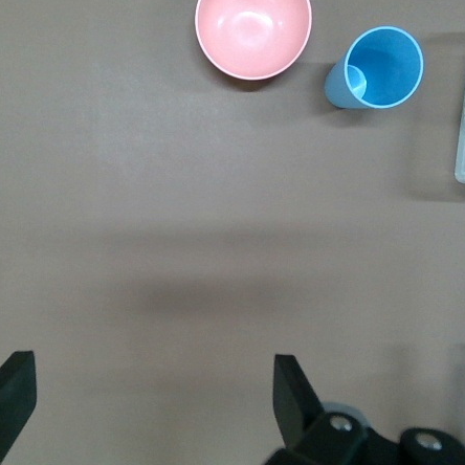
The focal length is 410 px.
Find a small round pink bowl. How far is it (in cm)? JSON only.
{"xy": [252, 8], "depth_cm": 49.8}
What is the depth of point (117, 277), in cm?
55.8
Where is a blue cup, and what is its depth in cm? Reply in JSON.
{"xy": [378, 71], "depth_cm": 48.7}
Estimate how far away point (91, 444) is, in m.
0.59
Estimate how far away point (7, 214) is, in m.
0.55
